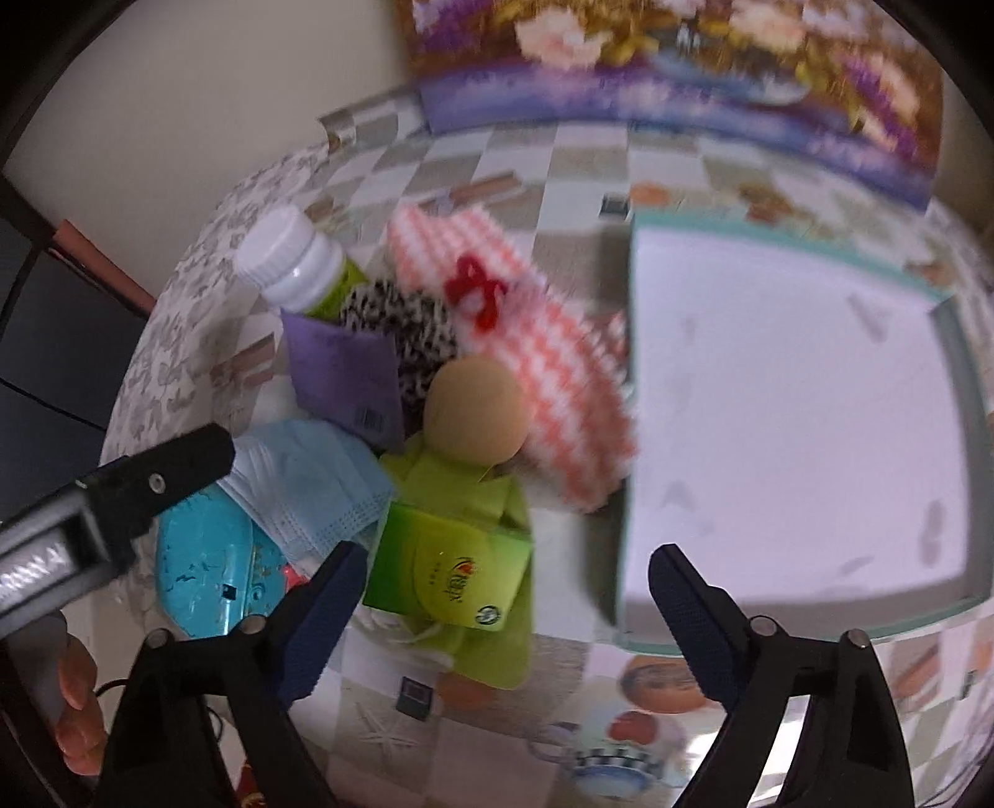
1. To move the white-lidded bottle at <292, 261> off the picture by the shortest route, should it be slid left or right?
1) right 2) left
2) left
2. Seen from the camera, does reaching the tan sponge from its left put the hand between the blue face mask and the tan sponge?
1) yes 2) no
1) yes
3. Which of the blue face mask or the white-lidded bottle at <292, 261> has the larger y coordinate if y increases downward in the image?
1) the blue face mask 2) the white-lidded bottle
1) the blue face mask
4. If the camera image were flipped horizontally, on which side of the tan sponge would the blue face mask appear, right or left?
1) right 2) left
1) right
